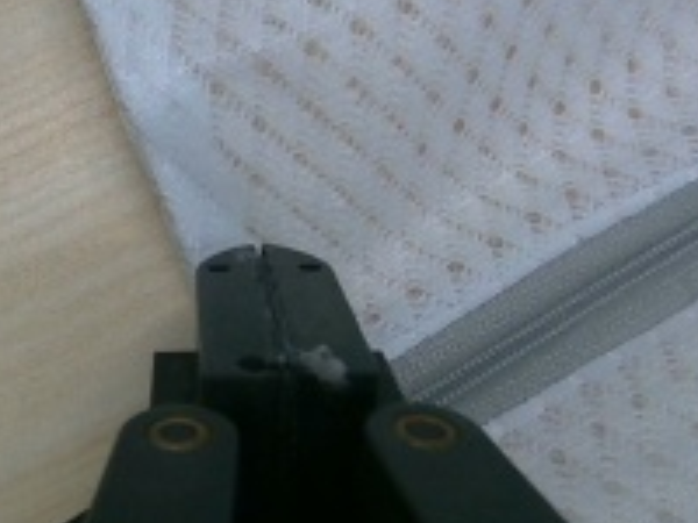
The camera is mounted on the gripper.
Straight-line distance, pixel column 50, row 22 to the zipper @ column 685, row 249: 10.8 cm.
The distance between the lens and the zipper @ column 685, row 249 is 13.6 cm.
By my estimate, pixel column 102, row 67 is 11.2 cm from the camera.
From where the picture was taken, pixel column 326, row 176 is about 12.0 cm away.
Ranking pixel column 322, row 402 and pixel column 47, row 5 by depth, the farther comes out as pixel column 47, row 5.
Pixel column 612, row 298 appears at a camera distance of 13.2 cm.
